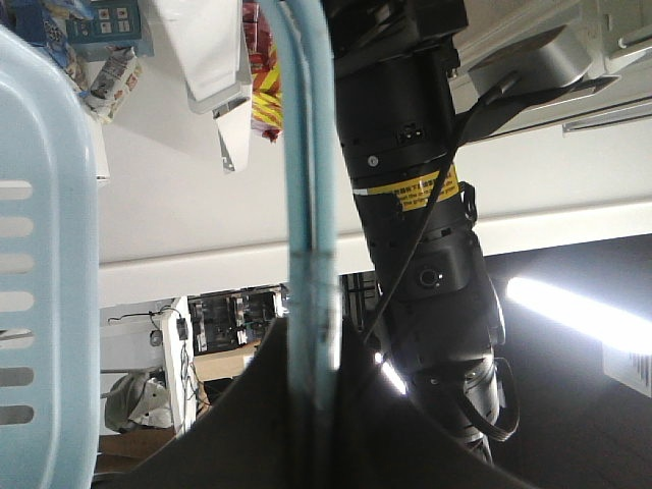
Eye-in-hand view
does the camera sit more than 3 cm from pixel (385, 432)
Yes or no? Yes
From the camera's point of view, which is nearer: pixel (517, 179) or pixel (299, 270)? pixel (299, 270)
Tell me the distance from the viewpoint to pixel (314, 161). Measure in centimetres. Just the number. 8.5
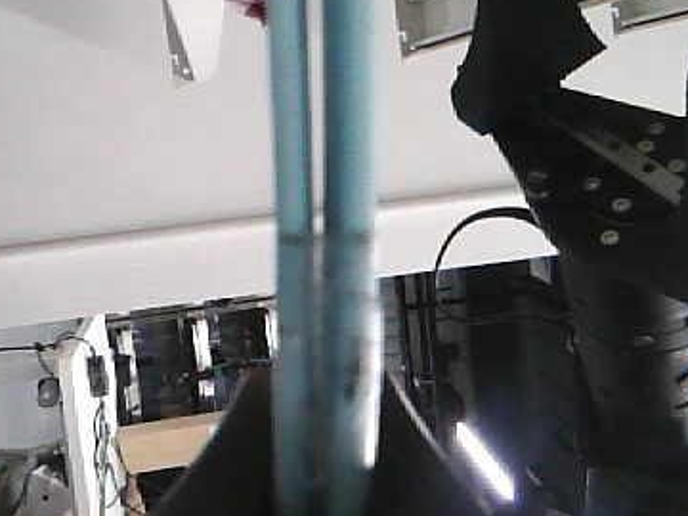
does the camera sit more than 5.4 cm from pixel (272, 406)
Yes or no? Yes
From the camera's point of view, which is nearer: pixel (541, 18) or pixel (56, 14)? pixel (541, 18)
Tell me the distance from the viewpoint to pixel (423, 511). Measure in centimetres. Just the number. 8.1
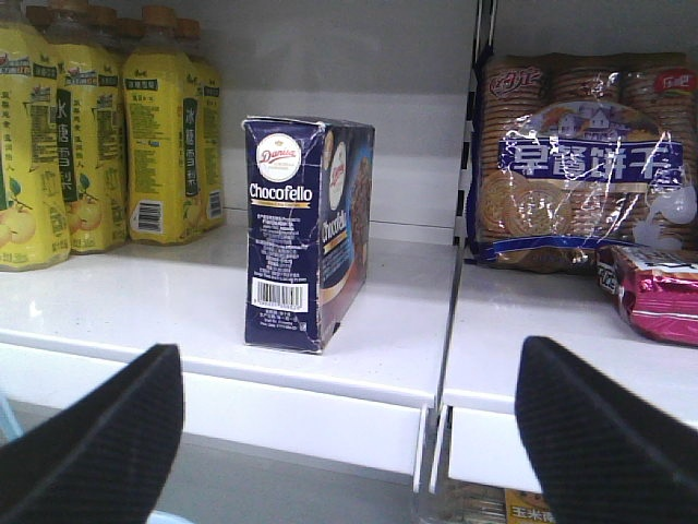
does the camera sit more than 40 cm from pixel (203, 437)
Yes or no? No
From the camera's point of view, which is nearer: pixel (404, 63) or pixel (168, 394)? pixel (168, 394)
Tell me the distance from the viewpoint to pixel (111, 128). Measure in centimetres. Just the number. 47.0
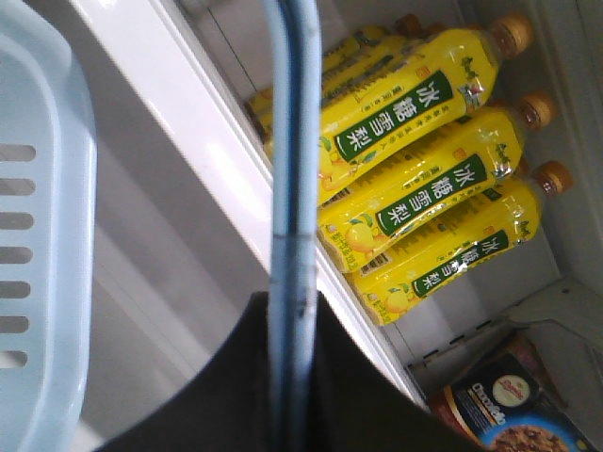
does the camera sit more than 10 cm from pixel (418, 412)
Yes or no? No
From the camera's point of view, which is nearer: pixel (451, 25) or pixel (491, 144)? pixel (491, 144)
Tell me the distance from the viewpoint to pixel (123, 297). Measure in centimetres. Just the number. 64.2
